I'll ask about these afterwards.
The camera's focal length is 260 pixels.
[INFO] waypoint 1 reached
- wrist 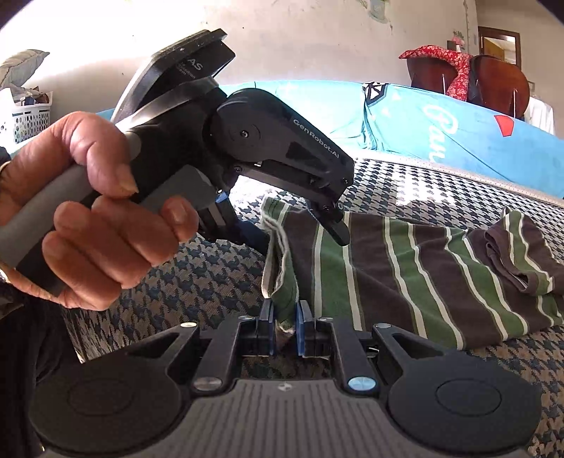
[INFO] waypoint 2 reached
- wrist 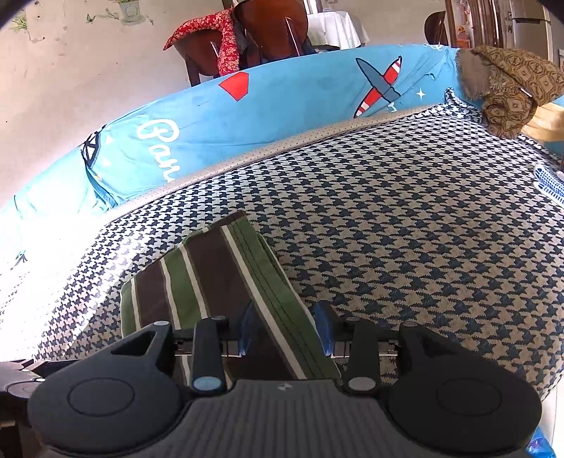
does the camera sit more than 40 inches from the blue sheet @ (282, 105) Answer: no
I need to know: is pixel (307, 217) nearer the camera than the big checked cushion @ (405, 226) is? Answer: no
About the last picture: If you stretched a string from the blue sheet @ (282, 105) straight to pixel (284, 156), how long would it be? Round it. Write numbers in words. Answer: four inches
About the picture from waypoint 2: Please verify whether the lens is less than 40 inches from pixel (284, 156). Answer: yes
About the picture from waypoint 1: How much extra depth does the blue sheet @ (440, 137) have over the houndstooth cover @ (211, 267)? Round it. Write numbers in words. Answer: eight inches
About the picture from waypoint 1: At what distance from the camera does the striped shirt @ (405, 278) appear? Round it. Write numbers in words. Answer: eight inches
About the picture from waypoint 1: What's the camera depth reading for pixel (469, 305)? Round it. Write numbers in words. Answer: seven inches
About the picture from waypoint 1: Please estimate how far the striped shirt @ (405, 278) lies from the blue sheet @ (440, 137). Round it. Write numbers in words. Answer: seventeen inches
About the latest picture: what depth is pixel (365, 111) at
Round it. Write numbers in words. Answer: nineteen inches
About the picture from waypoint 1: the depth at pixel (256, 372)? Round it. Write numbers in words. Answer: six inches
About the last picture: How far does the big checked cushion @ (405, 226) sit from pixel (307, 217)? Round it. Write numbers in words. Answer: five inches
